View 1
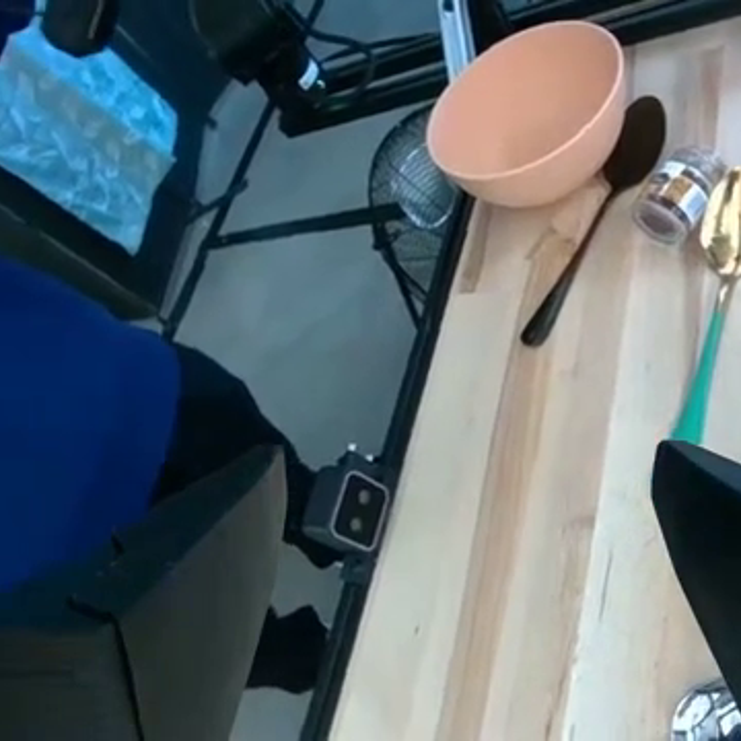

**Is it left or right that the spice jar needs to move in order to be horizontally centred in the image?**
Left

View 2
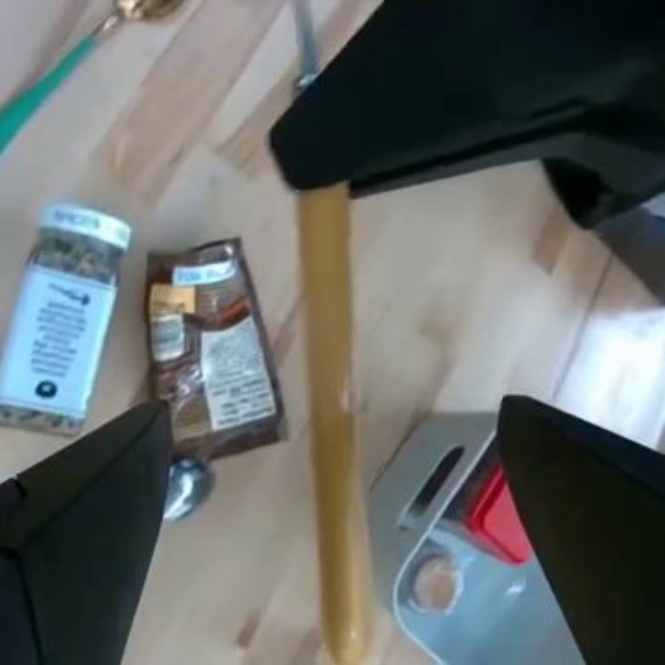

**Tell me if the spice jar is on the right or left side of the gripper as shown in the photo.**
Left

